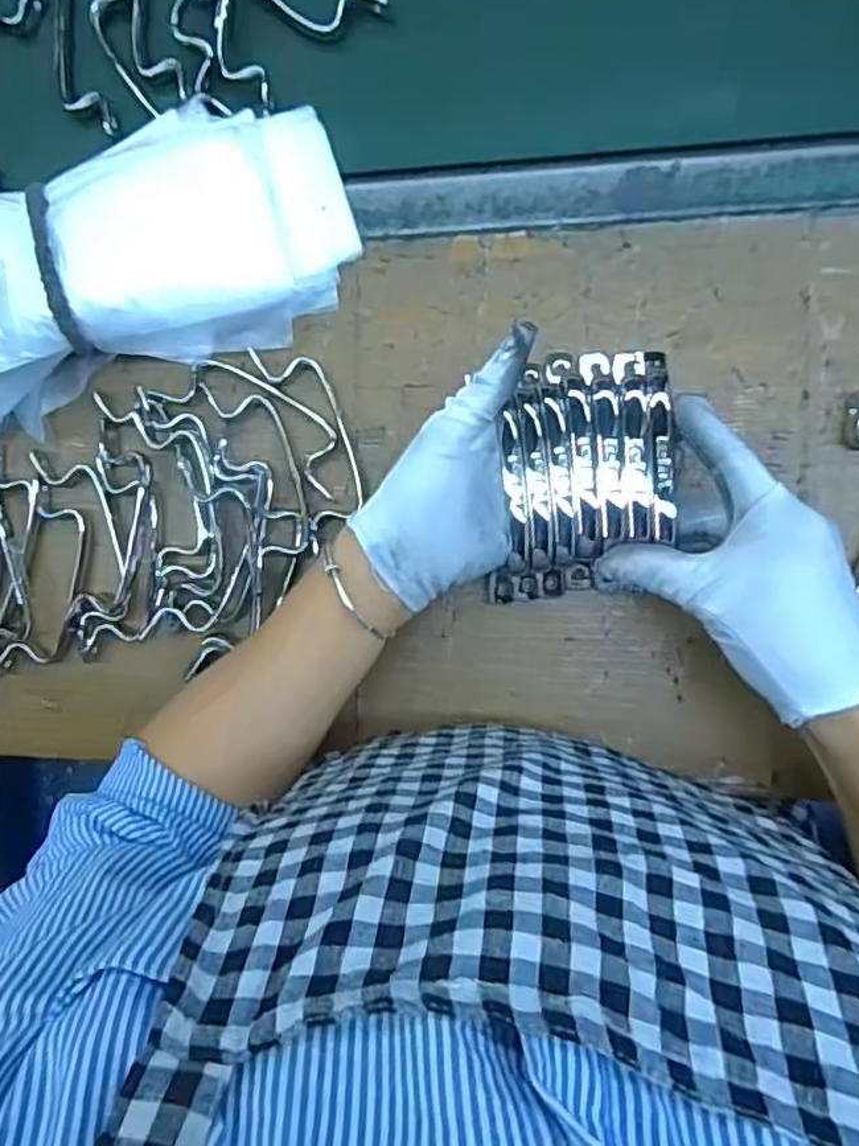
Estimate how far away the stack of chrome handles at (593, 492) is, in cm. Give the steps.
Opposite edges: (556, 352), (556, 597)
True span ≈ 13.1 cm
Apparent span = 597 - 352 = 245 px
Focal length ≈ 740 px
Depth = focal length × true span / apparent span = 740 × 13.1 / 245 = 39.6 cm
